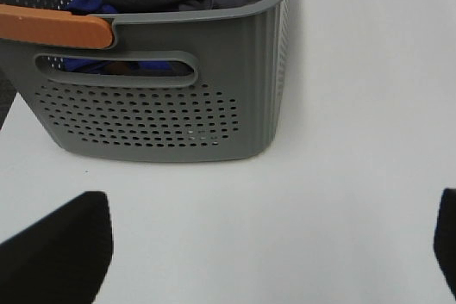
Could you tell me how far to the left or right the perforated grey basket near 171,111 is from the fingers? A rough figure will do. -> 8 cm left
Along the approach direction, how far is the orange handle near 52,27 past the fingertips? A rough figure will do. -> 18 cm
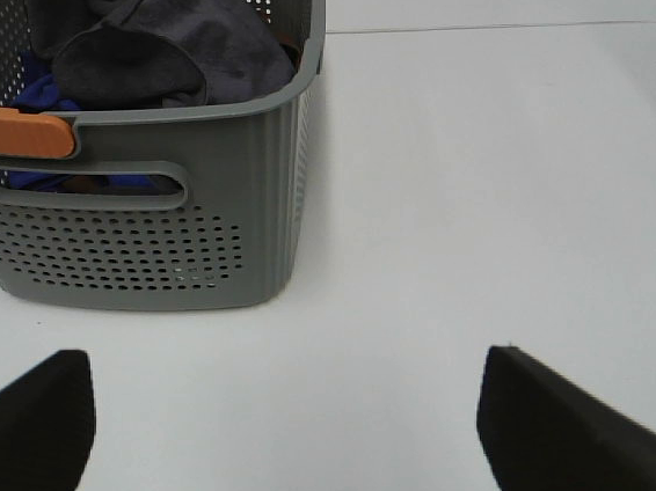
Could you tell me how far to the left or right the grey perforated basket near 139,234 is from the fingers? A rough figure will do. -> 9 cm left
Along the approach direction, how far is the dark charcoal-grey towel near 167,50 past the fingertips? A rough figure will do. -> 35 cm
